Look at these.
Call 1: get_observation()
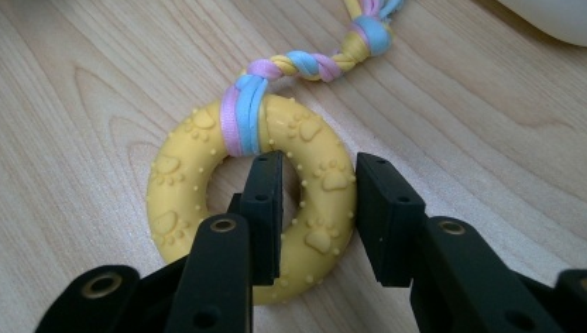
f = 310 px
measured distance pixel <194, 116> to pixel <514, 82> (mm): 123
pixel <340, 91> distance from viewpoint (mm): 123
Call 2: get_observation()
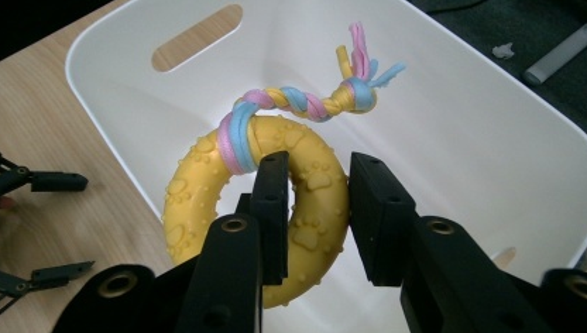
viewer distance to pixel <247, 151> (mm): 101
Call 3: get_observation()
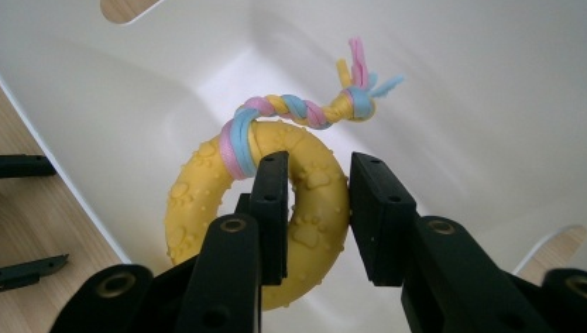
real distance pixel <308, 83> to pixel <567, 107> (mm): 176
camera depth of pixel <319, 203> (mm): 95
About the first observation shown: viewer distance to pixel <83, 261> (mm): 110
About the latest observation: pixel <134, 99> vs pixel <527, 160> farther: pixel <134, 99>
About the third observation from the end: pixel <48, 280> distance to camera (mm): 109
